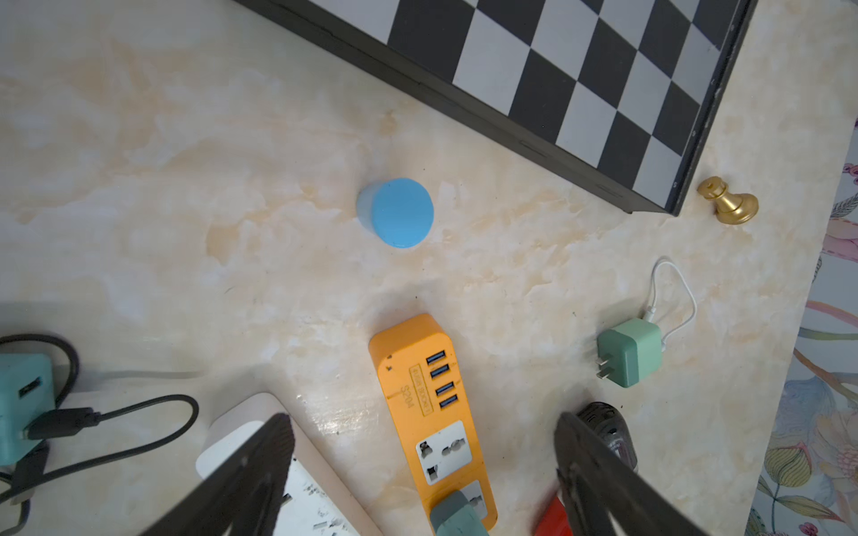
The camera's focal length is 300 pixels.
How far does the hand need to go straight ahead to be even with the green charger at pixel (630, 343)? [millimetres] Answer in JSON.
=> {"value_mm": 132}
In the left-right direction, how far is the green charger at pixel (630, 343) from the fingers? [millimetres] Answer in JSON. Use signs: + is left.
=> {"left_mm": -171}
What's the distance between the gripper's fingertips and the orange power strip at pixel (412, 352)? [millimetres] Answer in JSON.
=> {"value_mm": 84}
